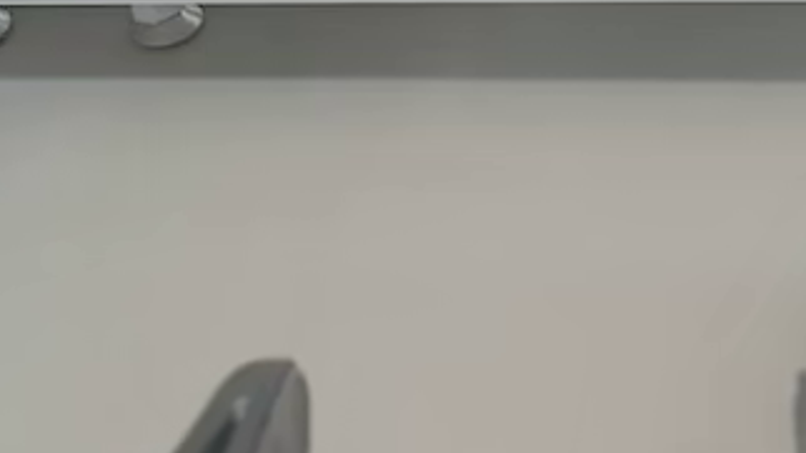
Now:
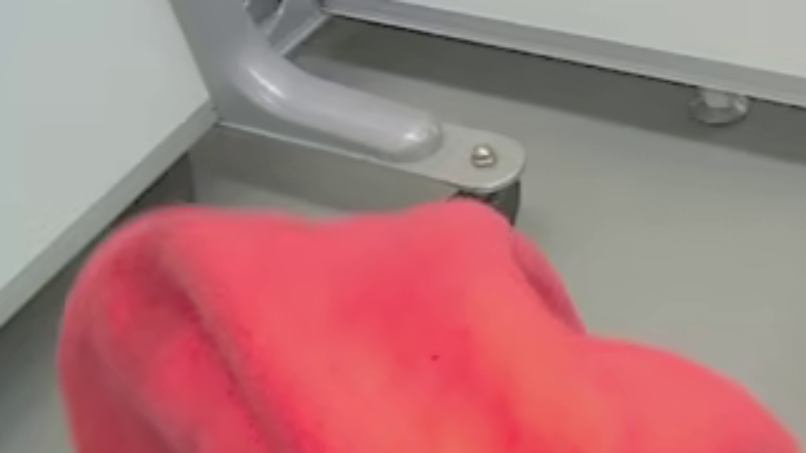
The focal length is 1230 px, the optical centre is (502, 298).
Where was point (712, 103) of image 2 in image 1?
out of view
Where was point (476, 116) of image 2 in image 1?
out of view
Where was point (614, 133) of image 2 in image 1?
out of view
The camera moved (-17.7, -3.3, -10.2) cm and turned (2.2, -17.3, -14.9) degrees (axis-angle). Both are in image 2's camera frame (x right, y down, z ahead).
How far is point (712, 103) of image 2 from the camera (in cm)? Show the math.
In image 1: out of view, so can't triangulate
Depth by eye ≈ 80.4 cm
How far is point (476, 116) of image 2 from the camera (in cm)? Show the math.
In image 1: out of view, so can't triangulate
Depth by eye ≈ 85.6 cm
